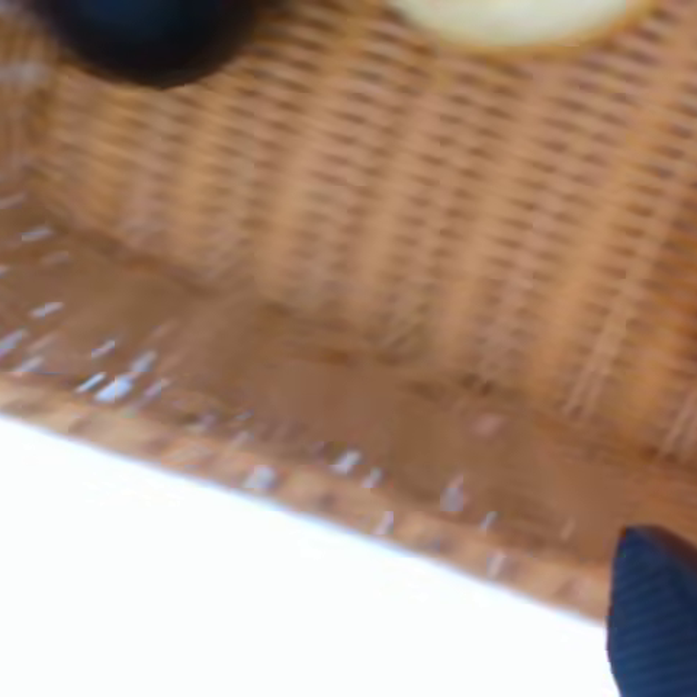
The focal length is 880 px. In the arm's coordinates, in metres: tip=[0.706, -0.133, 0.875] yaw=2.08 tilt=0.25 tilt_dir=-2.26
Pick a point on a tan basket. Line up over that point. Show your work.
Tan basket: at (375, 279)
Spot straight below the gripper: (290, 403)
Error right in the picture ≈ 0.023 m
Error up in the picture ≈ 0.029 m
Picture right, in the arm's axes = (cos(yaw), sin(yaw)) = (cos(2.08), sin(2.08)) = (-0.487, 0.873)
Picture up, in the arm's axes = (-sin(yaw), cos(yaw)) = (-0.873, -0.487)
Move = error right × picture right + error up × picture up = 0.023 × (-0.487, 0.873) + 0.029 × (-0.873, -0.487) = (-0.037, 0.006) m
Target = tip + move = (0.706, -0.133) + (-0.037, 0.006) = (0.669, -0.127) m
Distance to move = √((-0.037)² + 0.006²) = 0.037 m
Lined up before moving (within 0.02 m)? 0.037 ≥ 0.02, so no
